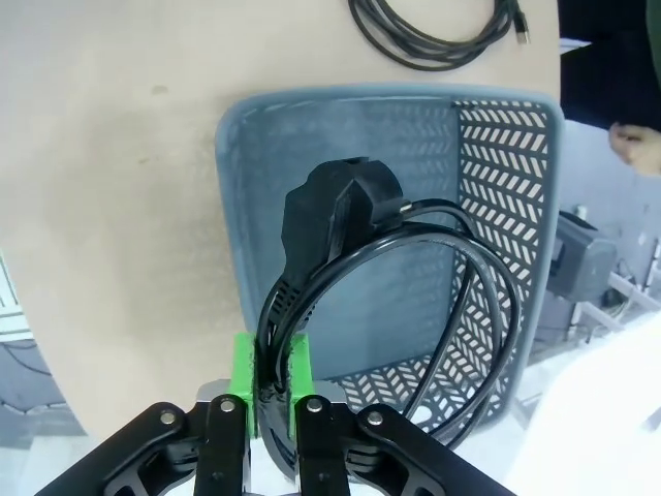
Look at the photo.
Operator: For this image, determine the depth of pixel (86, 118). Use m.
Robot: Roughly 0.241 meters.
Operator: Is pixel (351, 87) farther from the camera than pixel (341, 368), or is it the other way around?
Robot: Pixel (341, 368), it's more distant.
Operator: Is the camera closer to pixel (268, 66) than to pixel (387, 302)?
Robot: Yes
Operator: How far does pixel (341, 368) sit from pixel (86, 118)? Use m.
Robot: Approximately 0.348 meters.
